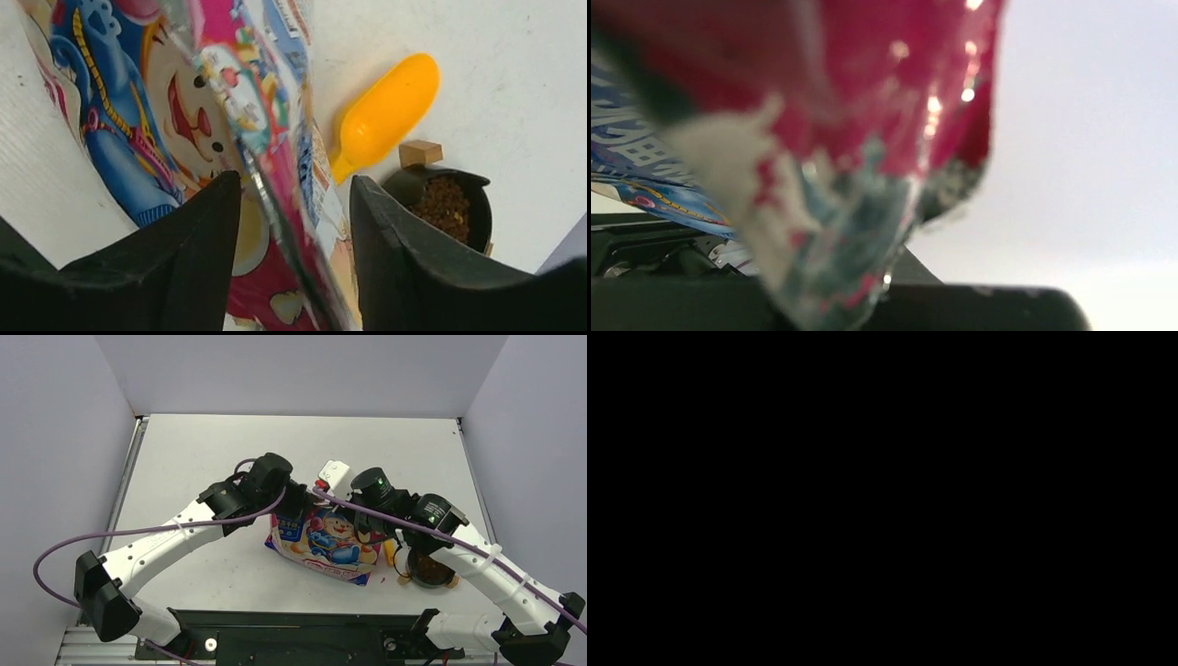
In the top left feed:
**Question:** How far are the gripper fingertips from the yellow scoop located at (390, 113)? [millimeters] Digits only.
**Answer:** 283

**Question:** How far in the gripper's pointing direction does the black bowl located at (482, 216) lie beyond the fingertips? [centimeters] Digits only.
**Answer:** 14.9

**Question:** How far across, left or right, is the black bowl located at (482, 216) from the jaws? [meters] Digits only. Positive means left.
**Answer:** -0.189

